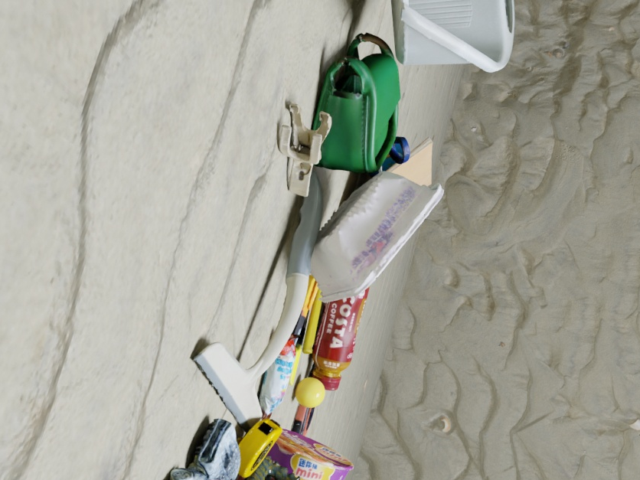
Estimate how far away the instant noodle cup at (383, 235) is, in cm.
72.2
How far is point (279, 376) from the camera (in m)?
0.726
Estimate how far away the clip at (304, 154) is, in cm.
60.1
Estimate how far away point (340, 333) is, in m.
0.959
